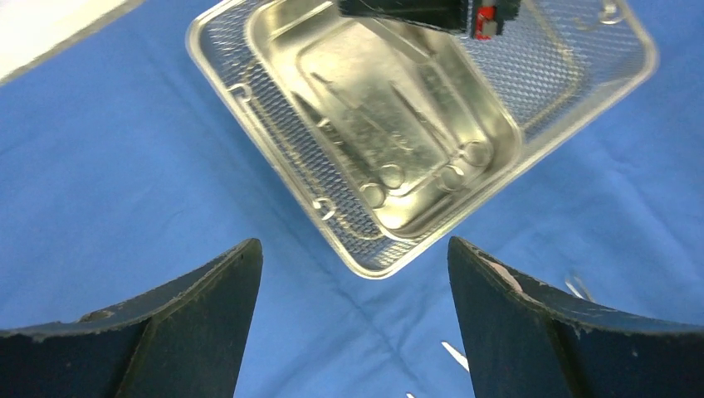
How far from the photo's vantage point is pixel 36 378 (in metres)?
0.048

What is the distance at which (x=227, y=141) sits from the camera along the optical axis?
33.4 cm

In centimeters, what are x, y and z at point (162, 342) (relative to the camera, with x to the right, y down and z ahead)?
(-3.9, 2.9, 7.2)

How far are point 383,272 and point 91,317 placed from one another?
218 millimetres

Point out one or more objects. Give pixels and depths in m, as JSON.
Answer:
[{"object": "tray", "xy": [274, 157], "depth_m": 0.273}, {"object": "pan", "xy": [465, 99], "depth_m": 0.359}]

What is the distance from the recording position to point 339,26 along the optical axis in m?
0.354

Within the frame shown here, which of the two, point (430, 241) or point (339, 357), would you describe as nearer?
point (430, 241)

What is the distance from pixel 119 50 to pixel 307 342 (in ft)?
1.047

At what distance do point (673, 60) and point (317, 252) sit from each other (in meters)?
0.459

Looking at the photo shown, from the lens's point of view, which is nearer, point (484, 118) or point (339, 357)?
point (339, 357)

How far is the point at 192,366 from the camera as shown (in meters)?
0.085

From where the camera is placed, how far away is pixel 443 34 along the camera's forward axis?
0.336 meters

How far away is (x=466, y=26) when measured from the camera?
0.192 metres

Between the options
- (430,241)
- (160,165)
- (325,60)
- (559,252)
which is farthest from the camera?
(559,252)

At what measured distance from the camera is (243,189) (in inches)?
13.11

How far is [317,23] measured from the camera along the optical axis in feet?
1.144

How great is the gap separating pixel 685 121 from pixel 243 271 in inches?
20.18

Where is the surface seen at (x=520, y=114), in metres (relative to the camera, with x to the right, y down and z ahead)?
(0.171, -0.090, 0.375)
